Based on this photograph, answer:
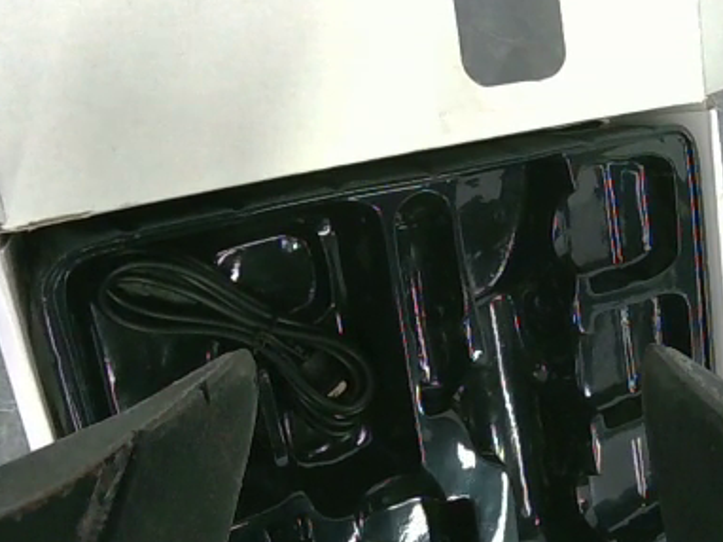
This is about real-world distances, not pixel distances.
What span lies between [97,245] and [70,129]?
33mm

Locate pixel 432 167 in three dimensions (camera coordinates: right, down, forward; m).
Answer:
(0.025, -0.037, 0.262)

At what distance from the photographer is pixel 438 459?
275 mm

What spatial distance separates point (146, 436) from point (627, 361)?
0.259m

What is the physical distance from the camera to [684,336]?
31.9 cm

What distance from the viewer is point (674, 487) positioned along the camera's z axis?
0.122m

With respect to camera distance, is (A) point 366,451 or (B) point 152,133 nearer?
(B) point 152,133

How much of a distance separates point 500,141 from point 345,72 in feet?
0.243

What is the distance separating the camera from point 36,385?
0.210m

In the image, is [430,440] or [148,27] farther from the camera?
[430,440]

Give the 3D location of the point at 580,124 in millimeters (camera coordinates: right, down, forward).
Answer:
(88, -59, 292)

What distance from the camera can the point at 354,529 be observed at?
26.6 centimetres

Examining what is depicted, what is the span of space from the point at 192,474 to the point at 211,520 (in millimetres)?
13

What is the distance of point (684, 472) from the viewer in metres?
0.115

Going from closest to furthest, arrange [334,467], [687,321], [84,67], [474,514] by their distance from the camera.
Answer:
[84,67] → [334,467] → [474,514] → [687,321]

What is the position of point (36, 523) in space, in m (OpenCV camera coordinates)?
(-0.031, 0.025, 0.076)

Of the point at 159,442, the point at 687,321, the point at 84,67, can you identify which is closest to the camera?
the point at 159,442

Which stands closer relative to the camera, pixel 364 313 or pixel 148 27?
pixel 148 27

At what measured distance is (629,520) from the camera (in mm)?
324

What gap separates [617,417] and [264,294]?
165mm

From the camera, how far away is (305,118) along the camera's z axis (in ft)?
0.745

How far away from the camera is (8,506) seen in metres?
0.078

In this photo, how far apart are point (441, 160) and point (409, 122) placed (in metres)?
0.029
